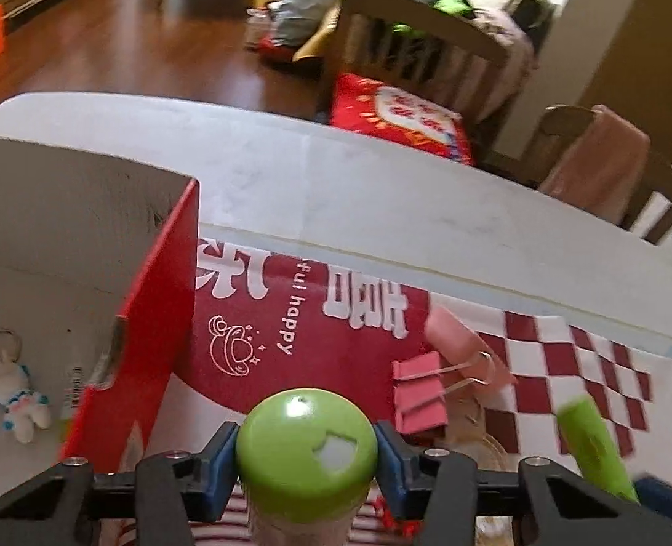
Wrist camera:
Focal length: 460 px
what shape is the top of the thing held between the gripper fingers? round, like a dome
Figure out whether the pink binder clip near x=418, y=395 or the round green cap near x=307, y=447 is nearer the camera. The round green cap
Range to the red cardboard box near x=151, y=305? About 0.18 m
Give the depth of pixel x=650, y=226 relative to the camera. About 0.94 m
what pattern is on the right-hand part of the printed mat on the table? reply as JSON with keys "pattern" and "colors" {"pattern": "checkerboard", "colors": ["dark red", "white"]}
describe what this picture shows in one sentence A gripper holds a green-topped object over a white table with a red and white printed mat, a pink binder clip and an open red box, with chairs in the background.
